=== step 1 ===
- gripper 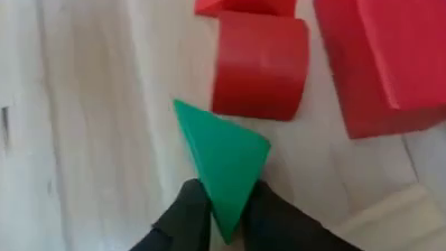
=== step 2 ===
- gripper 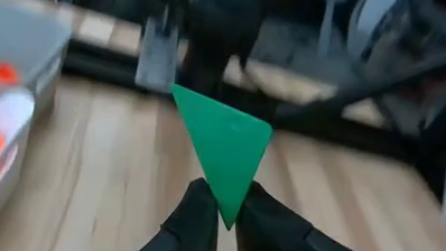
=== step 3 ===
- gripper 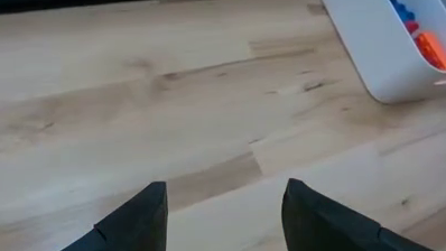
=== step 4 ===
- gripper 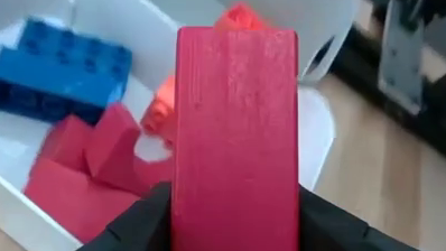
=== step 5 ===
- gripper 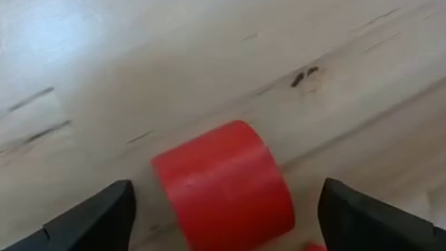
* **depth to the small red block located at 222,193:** 90 mm
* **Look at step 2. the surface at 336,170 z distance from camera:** 501 mm
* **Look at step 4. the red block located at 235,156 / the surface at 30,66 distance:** 139 mm
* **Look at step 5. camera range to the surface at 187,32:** 102 mm
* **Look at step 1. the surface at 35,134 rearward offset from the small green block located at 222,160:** 26 mm
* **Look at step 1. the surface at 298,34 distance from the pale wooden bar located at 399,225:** 67 mm
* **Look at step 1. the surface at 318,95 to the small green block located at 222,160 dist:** 59 mm
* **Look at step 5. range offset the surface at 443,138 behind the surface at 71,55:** 39 mm
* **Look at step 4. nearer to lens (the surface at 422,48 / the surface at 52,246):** the surface at 52,246
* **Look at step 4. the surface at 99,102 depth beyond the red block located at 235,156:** 101 mm
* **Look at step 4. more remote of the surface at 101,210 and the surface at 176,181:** the surface at 101,210
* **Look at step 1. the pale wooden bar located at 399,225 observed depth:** 110 mm
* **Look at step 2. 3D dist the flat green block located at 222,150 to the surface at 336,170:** 438 mm
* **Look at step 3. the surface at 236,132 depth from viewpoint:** 361 mm
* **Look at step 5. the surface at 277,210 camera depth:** 94 mm
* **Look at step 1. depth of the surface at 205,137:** 95 mm
